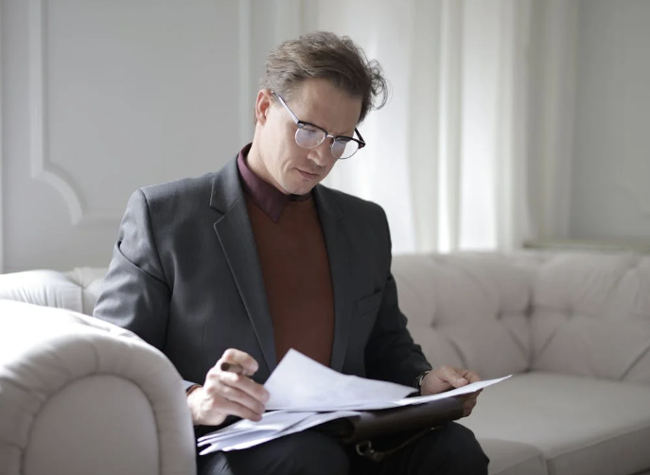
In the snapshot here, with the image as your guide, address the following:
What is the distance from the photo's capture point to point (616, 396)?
91.6 inches

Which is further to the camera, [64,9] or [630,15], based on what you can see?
[630,15]

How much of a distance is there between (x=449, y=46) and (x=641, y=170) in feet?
3.16

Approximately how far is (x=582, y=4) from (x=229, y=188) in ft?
8.10

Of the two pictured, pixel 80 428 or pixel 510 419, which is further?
pixel 510 419

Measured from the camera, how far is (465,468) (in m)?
1.39

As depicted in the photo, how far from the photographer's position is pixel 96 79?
2.17 m

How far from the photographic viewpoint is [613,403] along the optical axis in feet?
7.39

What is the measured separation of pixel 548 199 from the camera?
3.41m

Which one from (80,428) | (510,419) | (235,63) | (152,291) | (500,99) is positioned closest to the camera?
(80,428)

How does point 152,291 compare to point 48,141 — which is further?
point 48,141

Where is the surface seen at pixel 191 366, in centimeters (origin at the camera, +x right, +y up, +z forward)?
(-23, -22, 146)

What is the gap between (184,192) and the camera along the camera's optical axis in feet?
5.13

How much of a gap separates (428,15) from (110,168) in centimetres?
128

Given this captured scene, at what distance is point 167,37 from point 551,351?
1479 millimetres

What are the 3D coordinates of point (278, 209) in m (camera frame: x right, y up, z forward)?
(-0.09, 0.05, 1.62)

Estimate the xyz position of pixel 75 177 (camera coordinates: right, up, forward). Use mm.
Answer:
(-626, 151, 2146)

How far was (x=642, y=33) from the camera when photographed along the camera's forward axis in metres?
3.34

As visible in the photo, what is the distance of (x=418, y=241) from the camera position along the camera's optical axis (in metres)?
2.91

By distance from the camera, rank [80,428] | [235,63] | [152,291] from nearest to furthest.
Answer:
1. [80,428]
2. [152,291]
3. [235,63]

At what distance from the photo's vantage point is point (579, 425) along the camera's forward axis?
206cm

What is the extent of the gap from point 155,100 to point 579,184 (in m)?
1.97

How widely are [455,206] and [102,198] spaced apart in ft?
4.42
